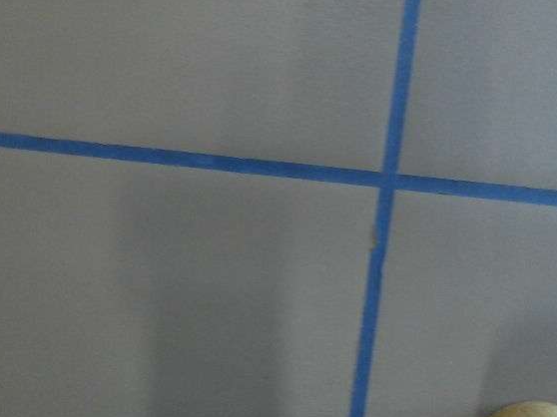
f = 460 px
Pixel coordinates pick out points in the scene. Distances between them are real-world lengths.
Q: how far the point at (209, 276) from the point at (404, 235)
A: 0.132 meters
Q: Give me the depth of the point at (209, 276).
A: 0.311 meters
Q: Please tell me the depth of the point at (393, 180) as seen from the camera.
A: 0.296 meters
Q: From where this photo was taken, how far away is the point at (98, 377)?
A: 0.321 meters
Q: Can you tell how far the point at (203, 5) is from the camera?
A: 0.303 meters
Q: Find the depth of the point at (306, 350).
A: 0.307 meters
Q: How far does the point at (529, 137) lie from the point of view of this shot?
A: 0.287 meters
